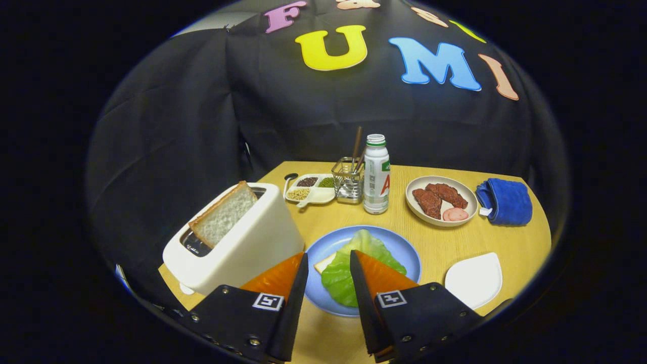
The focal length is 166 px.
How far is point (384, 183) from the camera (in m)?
0.35
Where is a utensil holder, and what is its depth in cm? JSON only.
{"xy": [348, 186], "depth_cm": 43.3}
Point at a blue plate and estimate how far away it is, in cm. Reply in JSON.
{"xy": [404, 250], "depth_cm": 26.3}
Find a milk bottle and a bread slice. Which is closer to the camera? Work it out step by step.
Milk bottle: at (377, 174), depth ≈ 33.4 cm
Bread slice: at (223, 214), depth ≈ 18.4 cm
Comparison: 18.4 < 33.4
Closer to the camera: bread slice
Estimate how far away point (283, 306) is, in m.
0.06
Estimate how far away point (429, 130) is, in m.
0.53
